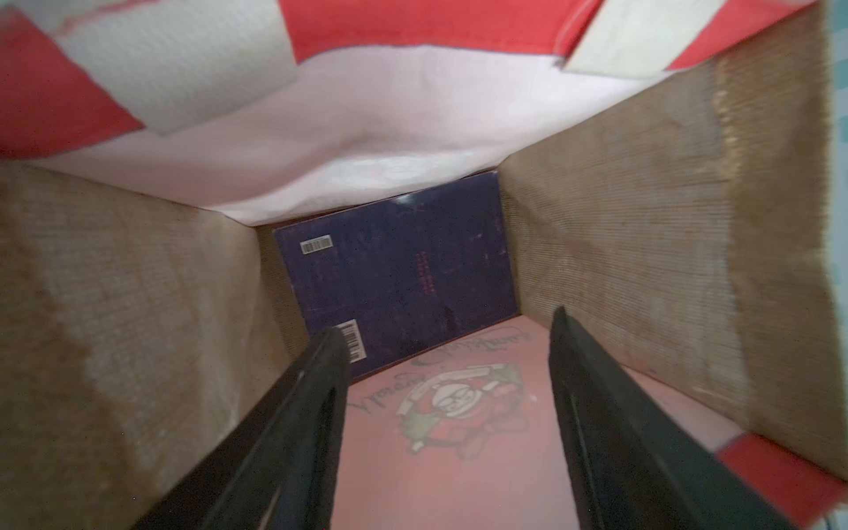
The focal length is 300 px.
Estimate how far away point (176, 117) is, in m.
0.068
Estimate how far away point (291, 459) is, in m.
0.065
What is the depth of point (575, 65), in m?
0.091
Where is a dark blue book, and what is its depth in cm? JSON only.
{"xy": [399, 267], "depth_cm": 25.1}
